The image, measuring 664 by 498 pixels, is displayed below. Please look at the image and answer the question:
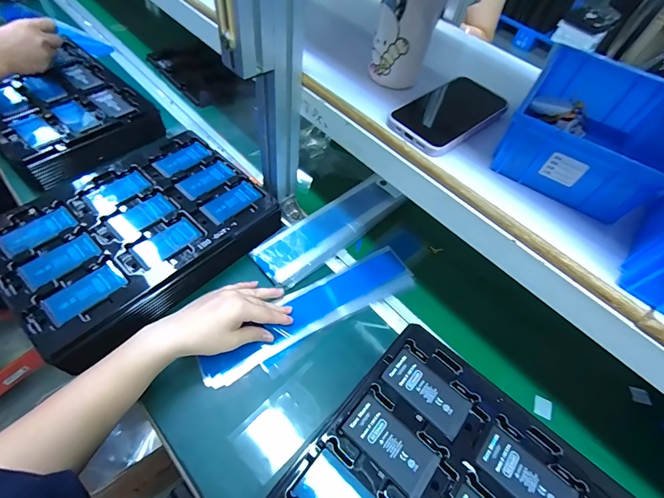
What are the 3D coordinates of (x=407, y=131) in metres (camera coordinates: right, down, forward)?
(0.078, -0.121, 0.356)

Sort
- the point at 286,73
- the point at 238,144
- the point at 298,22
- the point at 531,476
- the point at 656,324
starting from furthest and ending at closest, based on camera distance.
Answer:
the point at 238,144, the point at 286,73, the point at 298,22, the point at 531,476, the point at 656,324

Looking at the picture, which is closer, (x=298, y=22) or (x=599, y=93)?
(x=298, y=22)

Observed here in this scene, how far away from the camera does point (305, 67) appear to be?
402mm

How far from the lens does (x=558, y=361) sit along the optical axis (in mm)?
490

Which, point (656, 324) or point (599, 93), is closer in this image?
point (656, 324)

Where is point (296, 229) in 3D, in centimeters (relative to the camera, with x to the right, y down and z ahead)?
(-5.4, -2.9, 52.7)

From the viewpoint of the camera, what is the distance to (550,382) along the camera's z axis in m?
0.488

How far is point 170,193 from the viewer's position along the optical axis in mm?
512

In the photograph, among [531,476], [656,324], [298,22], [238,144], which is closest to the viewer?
[656,324]

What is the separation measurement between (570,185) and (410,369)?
23.2 cm

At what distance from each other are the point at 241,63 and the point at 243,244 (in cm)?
24.6

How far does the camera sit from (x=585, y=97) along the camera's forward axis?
1.357 ft

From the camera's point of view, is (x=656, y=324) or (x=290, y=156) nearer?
(x=656, y=324)

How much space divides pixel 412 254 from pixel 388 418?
29.0 centimetres

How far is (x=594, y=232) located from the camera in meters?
0.318

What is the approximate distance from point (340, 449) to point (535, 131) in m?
0.329

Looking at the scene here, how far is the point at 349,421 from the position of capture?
1.059 ft

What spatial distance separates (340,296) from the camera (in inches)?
19.93

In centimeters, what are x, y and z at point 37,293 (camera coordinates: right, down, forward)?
(-34.5, 5.2, 40.3)

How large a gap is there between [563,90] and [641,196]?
0.203m

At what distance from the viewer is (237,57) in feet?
1.146

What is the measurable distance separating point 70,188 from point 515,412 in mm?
626
